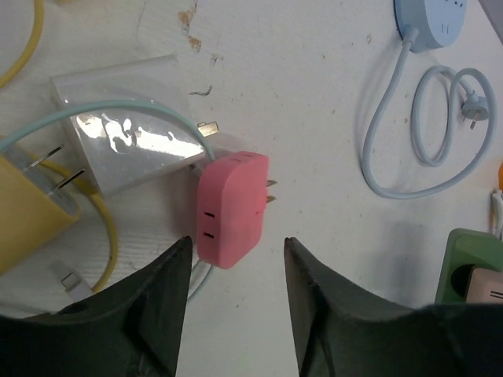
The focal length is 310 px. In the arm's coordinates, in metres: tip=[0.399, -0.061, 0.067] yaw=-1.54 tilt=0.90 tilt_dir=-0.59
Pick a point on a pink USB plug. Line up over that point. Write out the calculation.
Pink USB plug: pixel (233, 199)
Going straight down, the gripper lands at: (223, 234)
Gap right in the picture ~ 0.004 m
Gap up in the picture ~ 0.018 m
Picture right, in the arm's axes = (cos(yaw), sin(yaw)) = (cos(-1.54), sin(-1.54)) = (0.031, -1.000)
Picture up, in the arm's axes = (-sin(yaw), cos(yaw)) = (1.000, 0.031)
Move = gap right * picture right + gap up * picture up = 0.004 * (0.031, -1.000) + 0.018 * (1.000, 0.031) = (0.018, -0.003) m
Goal = tip + move = (0.399, -0.061) + (0.018, -0.003) = (0.417, -0.064) m
Length of the move = sqrt(0.018**2 + (-0.003)**2) = 0.018 m
Already lined up (within 0.02 m)? 0.018 < 0.02, so yes
